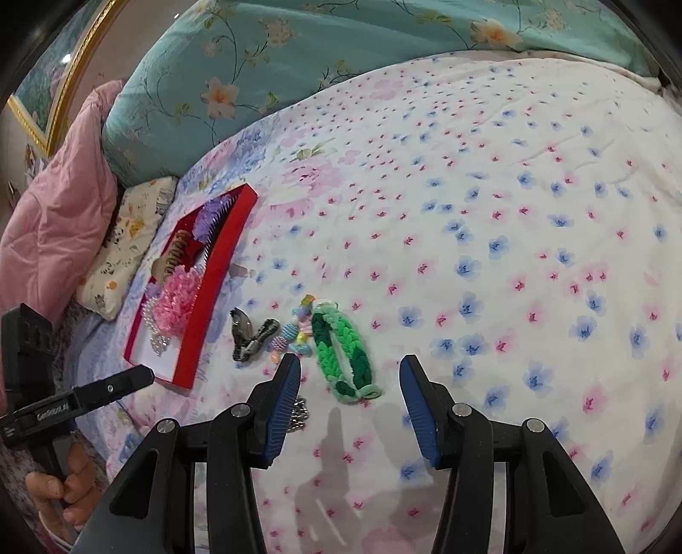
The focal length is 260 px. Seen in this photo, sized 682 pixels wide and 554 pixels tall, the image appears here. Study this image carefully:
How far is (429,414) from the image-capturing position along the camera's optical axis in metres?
0.077

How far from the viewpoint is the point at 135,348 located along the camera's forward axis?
0.333m

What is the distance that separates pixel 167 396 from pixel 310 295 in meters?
0.233

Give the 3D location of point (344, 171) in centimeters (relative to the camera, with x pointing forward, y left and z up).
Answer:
(30.4, 0.2, 15.0)

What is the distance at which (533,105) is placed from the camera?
18.8cm

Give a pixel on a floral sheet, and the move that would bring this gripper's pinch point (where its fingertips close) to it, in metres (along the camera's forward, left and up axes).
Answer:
(489, 239), offset (0.023, -0.094, 0.072)

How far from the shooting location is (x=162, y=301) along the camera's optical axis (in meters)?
0.281

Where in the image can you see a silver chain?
[298, 414]

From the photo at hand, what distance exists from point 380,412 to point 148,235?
0.734m

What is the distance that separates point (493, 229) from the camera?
154 mm

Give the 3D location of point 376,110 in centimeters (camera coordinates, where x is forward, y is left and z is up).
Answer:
(35.0, -4.9, 29.4)

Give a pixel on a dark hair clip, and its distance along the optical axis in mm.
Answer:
(249, 334), 228 mm

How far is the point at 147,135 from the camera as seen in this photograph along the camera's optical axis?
454mm

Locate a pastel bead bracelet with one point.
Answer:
[293, 334]

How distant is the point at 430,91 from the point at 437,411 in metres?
0.430

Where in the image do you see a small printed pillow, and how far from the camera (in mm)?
(128,243), 548 mm

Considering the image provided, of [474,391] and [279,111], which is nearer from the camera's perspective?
[474,391]

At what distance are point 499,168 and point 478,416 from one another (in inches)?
7.82

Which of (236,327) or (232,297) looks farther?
(232,297)

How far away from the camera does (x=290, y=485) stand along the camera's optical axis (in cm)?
14.4

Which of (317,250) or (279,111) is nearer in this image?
(317,250)

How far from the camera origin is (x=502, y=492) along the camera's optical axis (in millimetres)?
82

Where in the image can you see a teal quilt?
(298,64)
